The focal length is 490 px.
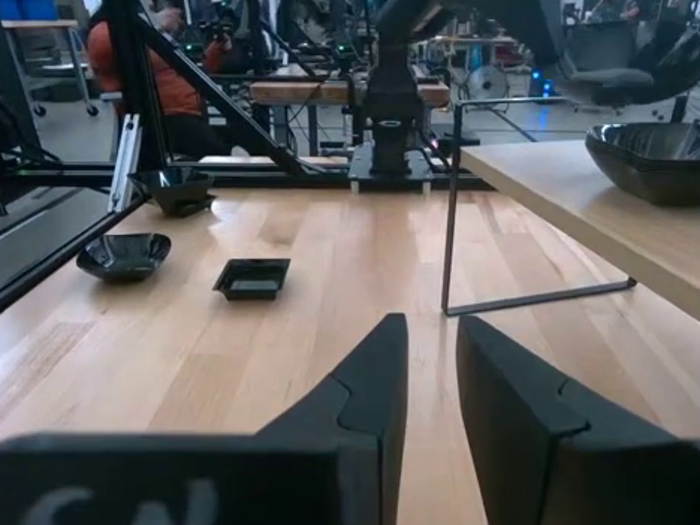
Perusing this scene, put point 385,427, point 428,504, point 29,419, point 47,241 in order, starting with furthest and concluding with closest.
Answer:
point 47,241, point 29,419, point 428,504, point 385,427

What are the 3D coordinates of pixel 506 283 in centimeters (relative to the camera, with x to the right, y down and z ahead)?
(16.8, 2.2, 51.2)

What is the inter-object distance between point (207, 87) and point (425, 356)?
58.8 centimetres

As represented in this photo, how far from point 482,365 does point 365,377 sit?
0.024 metres

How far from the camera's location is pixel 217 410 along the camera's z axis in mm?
361

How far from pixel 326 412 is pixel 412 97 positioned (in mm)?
688

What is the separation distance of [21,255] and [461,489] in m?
0.578

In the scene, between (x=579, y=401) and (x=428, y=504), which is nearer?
(x=579, y=401)

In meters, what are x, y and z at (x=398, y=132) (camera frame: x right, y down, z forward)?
(0.074, -0.195, 0.729)

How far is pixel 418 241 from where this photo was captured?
0.615m

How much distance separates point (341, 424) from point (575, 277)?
52.2cm

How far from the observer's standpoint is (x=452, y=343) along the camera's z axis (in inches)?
16.68

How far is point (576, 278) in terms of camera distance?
517mm

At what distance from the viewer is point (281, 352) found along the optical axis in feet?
1.386

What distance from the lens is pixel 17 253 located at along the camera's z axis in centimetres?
61.6

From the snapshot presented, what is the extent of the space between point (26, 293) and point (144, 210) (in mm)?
248

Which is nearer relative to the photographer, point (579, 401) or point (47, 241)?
point (579, 401)

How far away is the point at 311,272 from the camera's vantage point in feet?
1.810

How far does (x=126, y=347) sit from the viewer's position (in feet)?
1.425

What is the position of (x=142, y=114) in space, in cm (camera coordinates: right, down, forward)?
(-33.0, -23.8, 80.9)

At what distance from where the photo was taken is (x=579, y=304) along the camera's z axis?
472 mm

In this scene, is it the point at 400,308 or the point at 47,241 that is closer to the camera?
the point at 400,308

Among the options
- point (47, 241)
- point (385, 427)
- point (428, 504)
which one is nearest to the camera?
point (385, 427)
